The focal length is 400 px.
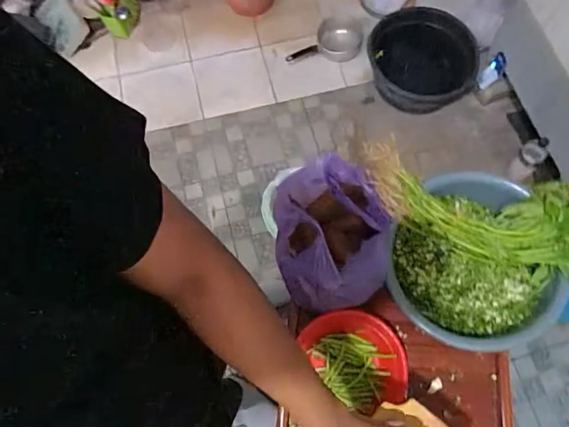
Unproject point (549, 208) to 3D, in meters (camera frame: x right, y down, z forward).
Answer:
(0.439, -0.009, 0.622)

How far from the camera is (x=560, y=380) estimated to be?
49.27 inches

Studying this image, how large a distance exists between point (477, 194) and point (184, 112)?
50.16 inches

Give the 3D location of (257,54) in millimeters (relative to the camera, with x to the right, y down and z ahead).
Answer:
(-100, -648, 1716)

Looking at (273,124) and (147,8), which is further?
(147,8)

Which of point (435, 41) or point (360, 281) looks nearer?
point (360, 281)

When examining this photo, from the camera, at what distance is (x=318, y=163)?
2.337 ft

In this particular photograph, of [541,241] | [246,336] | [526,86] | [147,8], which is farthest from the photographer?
[147,8]

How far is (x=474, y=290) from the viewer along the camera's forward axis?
0.682 metres

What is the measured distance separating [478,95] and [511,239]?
3.569ft

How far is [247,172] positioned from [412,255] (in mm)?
957

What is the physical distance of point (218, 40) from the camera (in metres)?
1.808

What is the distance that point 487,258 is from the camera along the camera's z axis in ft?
2.284

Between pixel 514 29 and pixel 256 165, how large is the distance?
107.8 centimetres

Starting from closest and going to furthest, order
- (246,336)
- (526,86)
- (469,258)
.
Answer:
(246,336), (469,258), (526,86)

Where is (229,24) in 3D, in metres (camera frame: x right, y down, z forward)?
(-0.218, -0.791, 1.778)

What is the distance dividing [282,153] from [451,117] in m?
0.711

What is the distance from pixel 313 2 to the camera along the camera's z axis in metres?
1.799

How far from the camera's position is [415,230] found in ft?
2.318

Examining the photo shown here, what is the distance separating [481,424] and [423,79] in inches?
50.72

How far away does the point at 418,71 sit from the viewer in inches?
61.98

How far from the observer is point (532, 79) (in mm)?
1361

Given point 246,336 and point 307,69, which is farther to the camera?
point 307,69
